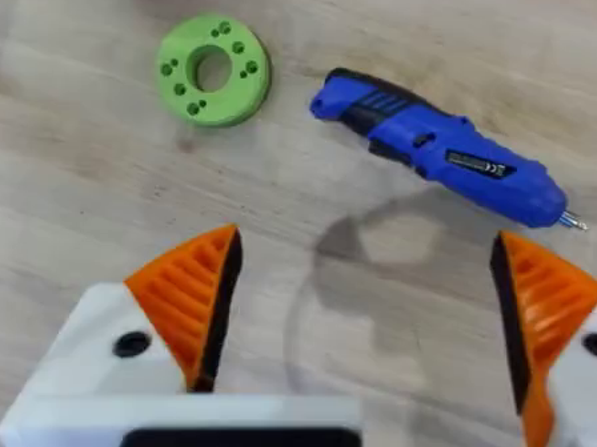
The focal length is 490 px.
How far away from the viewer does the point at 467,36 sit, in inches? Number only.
14.9
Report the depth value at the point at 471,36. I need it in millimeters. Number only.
378
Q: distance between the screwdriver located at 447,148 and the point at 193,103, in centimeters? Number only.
20.2
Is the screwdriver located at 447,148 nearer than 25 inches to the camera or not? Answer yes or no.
yes
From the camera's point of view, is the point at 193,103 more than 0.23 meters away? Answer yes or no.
yes
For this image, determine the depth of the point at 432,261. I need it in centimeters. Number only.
38.5
